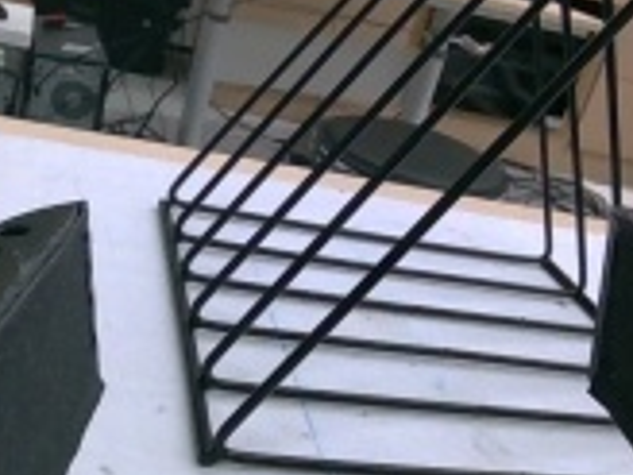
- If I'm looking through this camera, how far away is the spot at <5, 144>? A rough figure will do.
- 37 cm
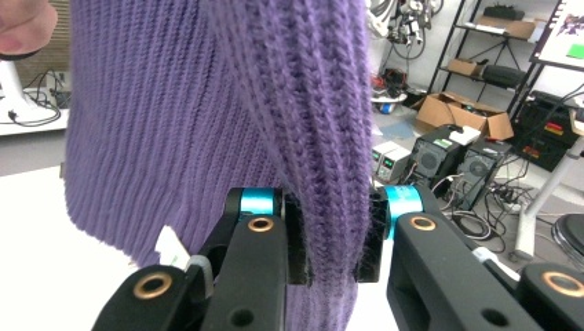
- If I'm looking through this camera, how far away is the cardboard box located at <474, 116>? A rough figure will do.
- 220 cm
